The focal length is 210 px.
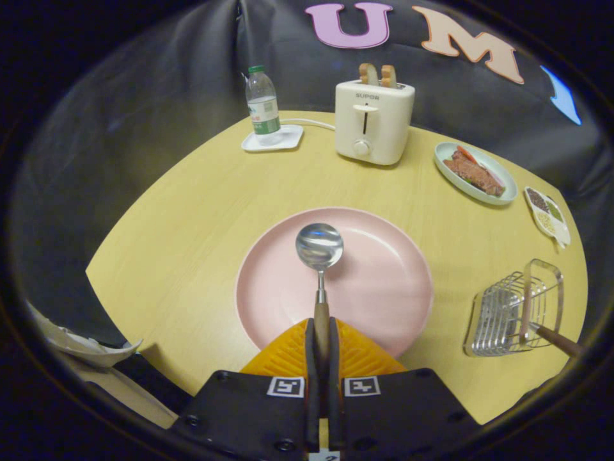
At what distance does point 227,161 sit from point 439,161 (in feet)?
1.446

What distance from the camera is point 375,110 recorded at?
25.6 centimetres

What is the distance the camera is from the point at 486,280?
199 mm

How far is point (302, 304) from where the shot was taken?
212 mm

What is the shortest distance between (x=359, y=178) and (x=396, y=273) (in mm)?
204

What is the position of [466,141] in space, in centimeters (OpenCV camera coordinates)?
(50.4, -34.1, 47.1)

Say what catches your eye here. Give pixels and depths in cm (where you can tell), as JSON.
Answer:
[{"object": "pink plate", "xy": [384, 288], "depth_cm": 21.0}, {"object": "plastic water bottle", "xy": [263, 105]}, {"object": "pale oval dish", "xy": [446, 171], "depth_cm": 30.8}, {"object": "spoon", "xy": [320, 269], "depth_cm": 18.8}, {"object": "cream toaster", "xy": [373, 125], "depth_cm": 28.6}, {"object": "fork", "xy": [552, 340]}]

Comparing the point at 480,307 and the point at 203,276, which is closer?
the point at 480,307

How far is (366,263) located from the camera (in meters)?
0.233

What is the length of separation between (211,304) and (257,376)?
193 millimetres

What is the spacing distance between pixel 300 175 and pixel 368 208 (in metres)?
0.141

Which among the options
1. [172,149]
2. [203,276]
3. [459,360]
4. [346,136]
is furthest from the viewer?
[172,149]

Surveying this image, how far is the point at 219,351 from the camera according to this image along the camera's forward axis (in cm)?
18.6

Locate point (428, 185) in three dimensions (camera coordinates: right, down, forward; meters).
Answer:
(0.214, -0.095, 0.322)

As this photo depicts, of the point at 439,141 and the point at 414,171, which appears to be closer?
the point at 414,171

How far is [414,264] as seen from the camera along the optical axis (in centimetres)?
21.0

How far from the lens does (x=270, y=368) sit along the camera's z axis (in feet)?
0.247

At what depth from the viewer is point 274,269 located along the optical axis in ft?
0.780
